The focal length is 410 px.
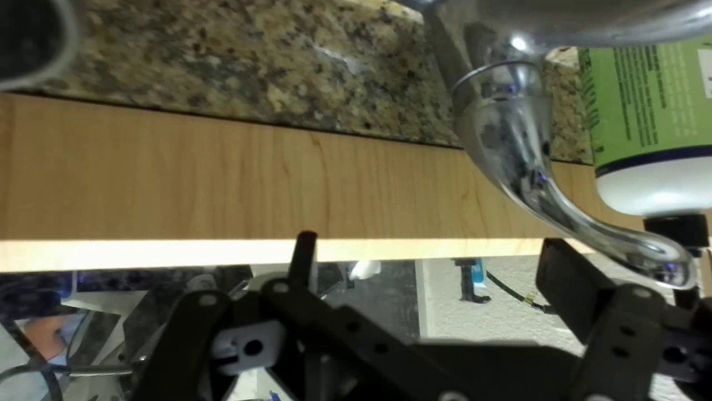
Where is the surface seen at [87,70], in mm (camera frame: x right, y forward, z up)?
(-109, 166, 54)

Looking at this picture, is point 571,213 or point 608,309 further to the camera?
point 571,213

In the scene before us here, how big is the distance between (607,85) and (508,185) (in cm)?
10.2

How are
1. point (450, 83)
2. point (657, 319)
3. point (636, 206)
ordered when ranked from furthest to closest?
point (636, 206) > point (450, 83) > point (657, 319)

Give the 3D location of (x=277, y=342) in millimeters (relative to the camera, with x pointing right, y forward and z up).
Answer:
(-22, 113, -39)

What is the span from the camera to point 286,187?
19.6 cm

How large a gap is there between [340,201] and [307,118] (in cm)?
4.6

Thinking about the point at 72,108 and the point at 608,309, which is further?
the point at 72,108

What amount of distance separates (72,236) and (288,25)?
0.140 meters

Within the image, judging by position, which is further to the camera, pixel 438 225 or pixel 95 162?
pixel 438 225

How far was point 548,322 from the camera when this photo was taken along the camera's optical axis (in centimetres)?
68.2

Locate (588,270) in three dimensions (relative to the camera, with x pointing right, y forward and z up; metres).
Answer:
(0.074, 0.129, -0.022)

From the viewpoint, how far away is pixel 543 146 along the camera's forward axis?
0.181 metres

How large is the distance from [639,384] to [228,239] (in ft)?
0.496

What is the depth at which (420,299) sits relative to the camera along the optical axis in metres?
1.011

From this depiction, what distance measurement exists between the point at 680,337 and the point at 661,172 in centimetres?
13.0

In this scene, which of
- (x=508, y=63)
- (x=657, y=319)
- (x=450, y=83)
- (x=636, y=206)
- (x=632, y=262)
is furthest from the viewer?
(x=636, y=206)

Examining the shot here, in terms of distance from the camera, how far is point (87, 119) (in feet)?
0.535

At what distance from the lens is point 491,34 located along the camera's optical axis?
179mm

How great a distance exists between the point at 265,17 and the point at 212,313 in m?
0.161

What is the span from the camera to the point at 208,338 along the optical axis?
92 millimetres

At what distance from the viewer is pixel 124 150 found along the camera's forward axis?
0.549 feet

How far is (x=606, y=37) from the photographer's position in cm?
14.8
